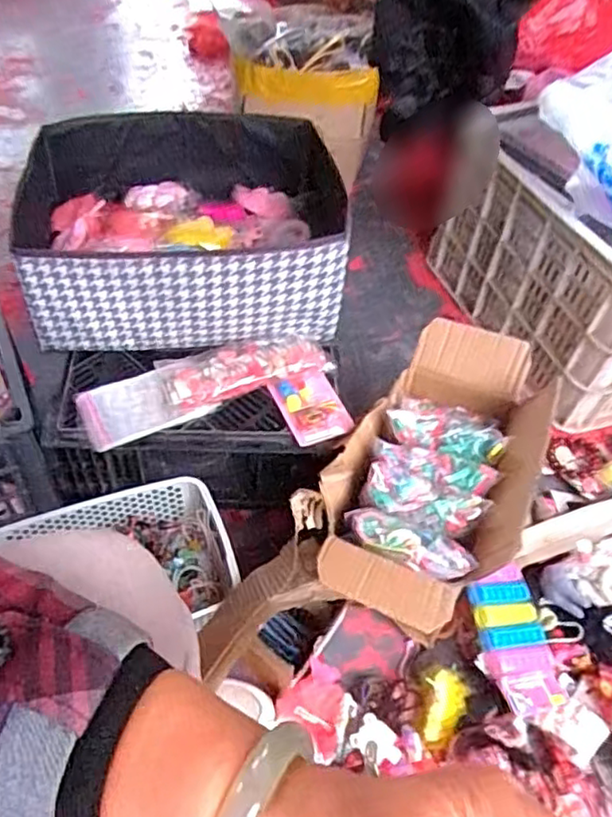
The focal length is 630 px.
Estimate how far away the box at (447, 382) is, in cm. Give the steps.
Opposite edges: (529, 344), (346, 600)
Physical span ≈ 37.1 cm
Span in the image = √((529 - 346)² + (600 - 344)²) = 315 px
Depth = focal length · physical span / span in the image = 630 · 37.1 / 315 = 74.2 cm
